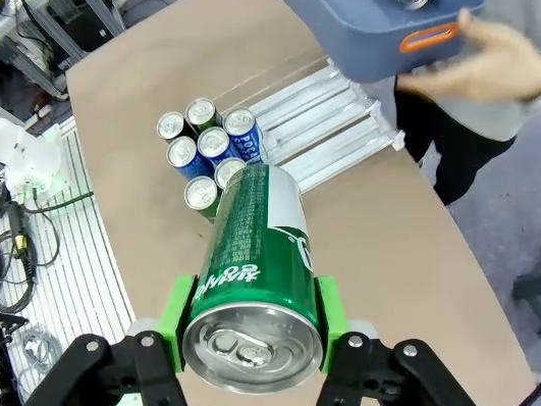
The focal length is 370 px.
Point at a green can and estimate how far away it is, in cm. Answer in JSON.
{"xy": [255, 256], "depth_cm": 12.5}
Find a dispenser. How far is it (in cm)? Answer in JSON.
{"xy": [329, 122], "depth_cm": 67.6}
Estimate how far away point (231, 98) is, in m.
0.75
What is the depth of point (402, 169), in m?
0.62
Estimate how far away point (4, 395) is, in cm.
74.1
